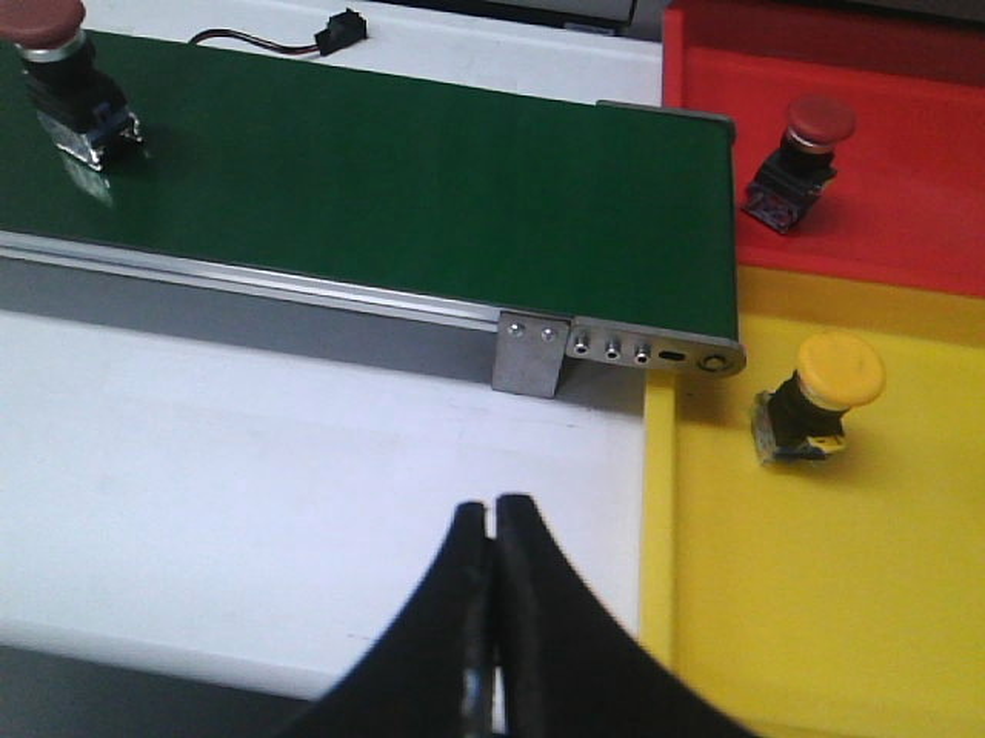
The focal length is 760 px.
* **finger-to-yellow tray at (x=862, y=617) gap (centimeters):** 29.5
